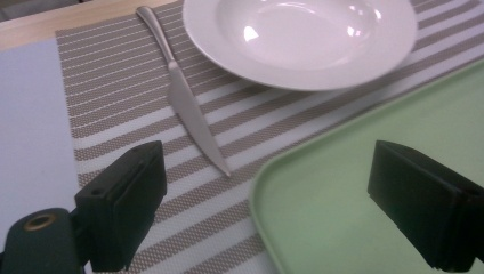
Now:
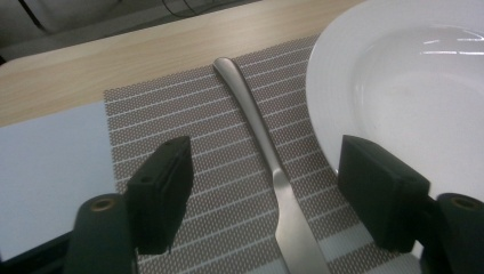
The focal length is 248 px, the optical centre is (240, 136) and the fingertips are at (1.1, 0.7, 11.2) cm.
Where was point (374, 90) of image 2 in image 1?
[241, 15]
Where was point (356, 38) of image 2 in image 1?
out of view
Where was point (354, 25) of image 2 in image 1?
out of view
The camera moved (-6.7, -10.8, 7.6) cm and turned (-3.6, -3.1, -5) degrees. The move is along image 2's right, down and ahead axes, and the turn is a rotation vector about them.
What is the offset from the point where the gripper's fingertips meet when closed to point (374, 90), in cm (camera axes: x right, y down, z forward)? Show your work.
Same point in image 1: (241, 15)
Lens distortion: small
Without the rotation = (241, 15) rotated by (3.6, 3.1, 5) degrees = (266, -4)
Parallax in x = 266 - 374 = -108 px
Pixels from centre = 266 - 240 = 26 px
Depth = (focal length * move right - pixels from centre * move ahead) / parallax = (248 * (-6.7) - 26 * 7.6) / (-108) = (-1661.6 - 197.6) / (-108) = -1859.2 / (-108) = 17.2 cm
Right of the camera = (x - centre x) * depth / focal length = (374 - 240) * 17.2 / 248 = 9.3 cm
Down from the camera = (y - centre y) * depth / focal length = (90 - 136) * 17.2 / 248 = -3.2 cm
From the fingertips = (right, down, depth) - fingertips = (9.3, -3.2, 17.2) - (1.1, 0.7, 11.2) = (8.2, -3.9, 6.0) cm
Between the fingers? no
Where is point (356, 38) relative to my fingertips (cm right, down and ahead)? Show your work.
Same point in image 1: out of view, so can't triangulate
Estimated depth ~ 17.0 cm
Right of the camera = (x - centre x) * depth / focal length = (356 - 240) * 17.0 / 248 = 8.0 cm
Down from the camera = (y - centre y) * depth / focal length = (38 - 136) * 17.0 / 248 = -6.7 cm
From the fingertips = (right, down, depth) - fingertips = (8.0, -6.7, 17.0) - (1.1, 0.7, 11.2) = (6.9, -7.4, 5.8) cm
Between the fingers? no
